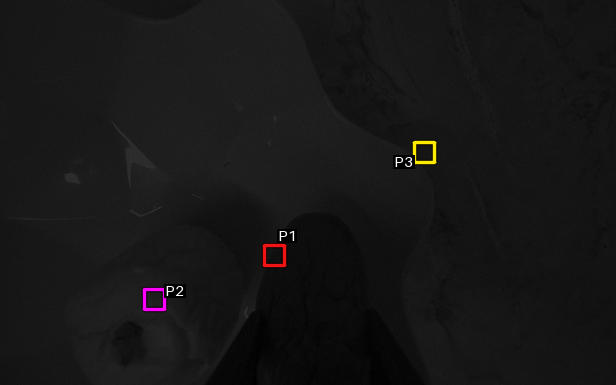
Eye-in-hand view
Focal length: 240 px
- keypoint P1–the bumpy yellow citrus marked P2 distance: 4.8 cm
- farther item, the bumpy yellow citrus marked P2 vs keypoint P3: Keypoint P3
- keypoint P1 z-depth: 9.9 cm
